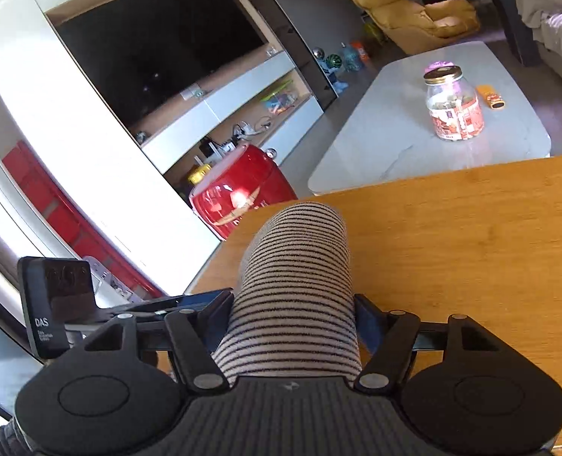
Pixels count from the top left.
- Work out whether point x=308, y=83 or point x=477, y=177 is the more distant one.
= point x=308, y=83
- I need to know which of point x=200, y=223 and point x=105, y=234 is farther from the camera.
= point x=200, y=223
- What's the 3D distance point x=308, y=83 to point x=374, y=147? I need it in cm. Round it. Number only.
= 219
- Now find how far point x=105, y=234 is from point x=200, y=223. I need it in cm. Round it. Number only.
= 57
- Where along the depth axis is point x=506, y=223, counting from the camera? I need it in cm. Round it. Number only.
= 18
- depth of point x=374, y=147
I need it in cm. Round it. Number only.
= 65
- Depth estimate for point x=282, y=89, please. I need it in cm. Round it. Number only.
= 238
